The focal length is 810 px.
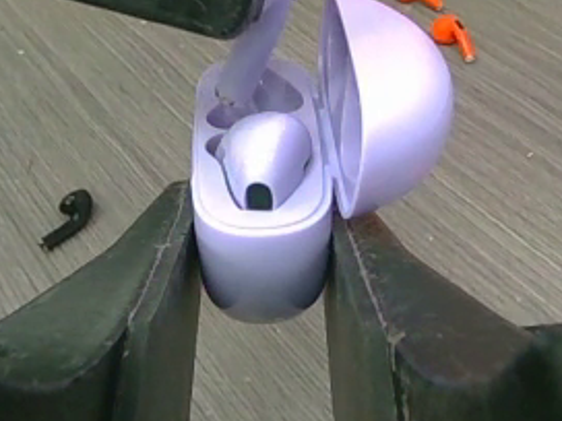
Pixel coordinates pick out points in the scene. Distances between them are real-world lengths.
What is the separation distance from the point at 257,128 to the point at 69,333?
0.045m

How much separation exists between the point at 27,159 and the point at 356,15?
1.017ft

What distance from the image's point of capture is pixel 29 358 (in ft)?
0.242

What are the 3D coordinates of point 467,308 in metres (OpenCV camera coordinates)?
(0.020, 0.011, 0.091)

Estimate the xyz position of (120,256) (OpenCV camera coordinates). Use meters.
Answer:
(-0.021, 0.006, 0.108)

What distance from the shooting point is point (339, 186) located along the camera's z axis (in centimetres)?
11.7

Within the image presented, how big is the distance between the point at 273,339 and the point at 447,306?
23.6 cm

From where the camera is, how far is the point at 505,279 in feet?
1.097

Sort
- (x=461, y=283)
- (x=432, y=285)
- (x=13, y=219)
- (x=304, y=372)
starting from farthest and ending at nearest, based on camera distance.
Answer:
(x=13, y=219), (x=461, y=283), (x=304, y=372), (x=432, y=285)

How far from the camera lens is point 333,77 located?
0.127m

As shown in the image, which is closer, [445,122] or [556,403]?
[556,403]

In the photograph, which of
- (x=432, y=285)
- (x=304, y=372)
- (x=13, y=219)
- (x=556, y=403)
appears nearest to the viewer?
(x=556, y=403)

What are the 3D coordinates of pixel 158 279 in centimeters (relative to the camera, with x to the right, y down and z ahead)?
(-1.5, 0.8, 10.1)

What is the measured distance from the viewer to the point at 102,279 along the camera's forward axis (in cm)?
10.0

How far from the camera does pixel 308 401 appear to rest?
0.305 meters

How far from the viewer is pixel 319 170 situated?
0.120 metres

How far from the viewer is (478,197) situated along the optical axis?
1.194 feet

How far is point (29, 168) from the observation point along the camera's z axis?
0.395m

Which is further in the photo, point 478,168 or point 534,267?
point 478,168

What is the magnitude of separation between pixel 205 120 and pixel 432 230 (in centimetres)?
23.6

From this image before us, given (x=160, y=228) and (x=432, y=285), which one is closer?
(x=432, y=285)

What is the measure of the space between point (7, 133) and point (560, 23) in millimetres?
304

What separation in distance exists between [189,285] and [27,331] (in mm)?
42
